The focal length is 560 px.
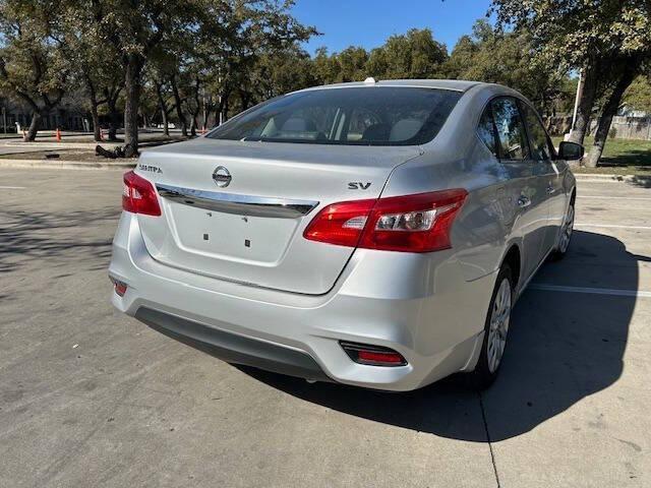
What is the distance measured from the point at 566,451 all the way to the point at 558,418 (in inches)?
12.3

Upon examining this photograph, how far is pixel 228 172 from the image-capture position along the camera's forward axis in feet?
8.44

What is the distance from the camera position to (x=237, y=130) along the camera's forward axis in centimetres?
351

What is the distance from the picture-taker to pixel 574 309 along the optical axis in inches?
182

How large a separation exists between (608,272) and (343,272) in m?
4.44

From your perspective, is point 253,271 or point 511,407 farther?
point 511,407

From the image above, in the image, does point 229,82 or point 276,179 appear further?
point 229,82

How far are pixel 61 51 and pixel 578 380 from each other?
28876 mm

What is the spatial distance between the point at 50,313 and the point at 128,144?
55.0 feet

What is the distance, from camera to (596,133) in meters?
17.7

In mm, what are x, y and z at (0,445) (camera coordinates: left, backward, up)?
(1548, -2652, -962)

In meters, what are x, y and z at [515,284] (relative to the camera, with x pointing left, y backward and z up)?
(-1.23, -3.61, -0.26)

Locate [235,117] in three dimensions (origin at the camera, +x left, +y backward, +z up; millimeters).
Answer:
(622, -3850, 876)

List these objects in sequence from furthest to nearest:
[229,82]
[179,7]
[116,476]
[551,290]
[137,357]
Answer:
[229,82] > [179,7] > [551,290] > [137,357] > [116,476]

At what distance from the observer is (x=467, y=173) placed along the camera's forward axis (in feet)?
8.87

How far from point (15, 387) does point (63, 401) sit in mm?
356

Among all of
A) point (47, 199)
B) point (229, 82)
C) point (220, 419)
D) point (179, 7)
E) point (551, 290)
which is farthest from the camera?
point (229, 82)

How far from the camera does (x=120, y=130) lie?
210 feet

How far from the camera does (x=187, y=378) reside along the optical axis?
3.33 meters

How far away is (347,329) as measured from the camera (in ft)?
7.64

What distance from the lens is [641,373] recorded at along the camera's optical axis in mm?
3461

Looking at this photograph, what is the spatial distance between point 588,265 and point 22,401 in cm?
542

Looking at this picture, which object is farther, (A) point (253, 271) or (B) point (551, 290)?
(B) point (551, 290)
